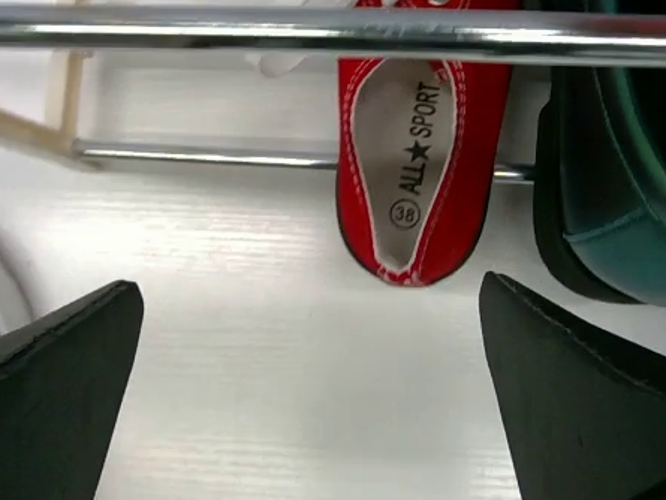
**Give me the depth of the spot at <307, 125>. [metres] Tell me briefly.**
The range from the camera to the spot at <307, 125> is 0.305 m.

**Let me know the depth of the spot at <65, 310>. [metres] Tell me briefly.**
Along the camera's viewing axis, the spot at <65, 310> is 0.119 m out.

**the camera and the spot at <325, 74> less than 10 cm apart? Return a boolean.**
False

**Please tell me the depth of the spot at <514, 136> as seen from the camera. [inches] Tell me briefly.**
The spot at <514, 136> sits 11.3 in from the camera.

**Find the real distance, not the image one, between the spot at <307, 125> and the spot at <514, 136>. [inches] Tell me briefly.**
The distance from the spot at <307, 125> to the spot at <514, 136> is 4.1 in.

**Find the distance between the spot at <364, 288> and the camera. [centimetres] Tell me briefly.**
Seen from the camera, the spot at <364, 288> lies at a depth of 30.2 cm.

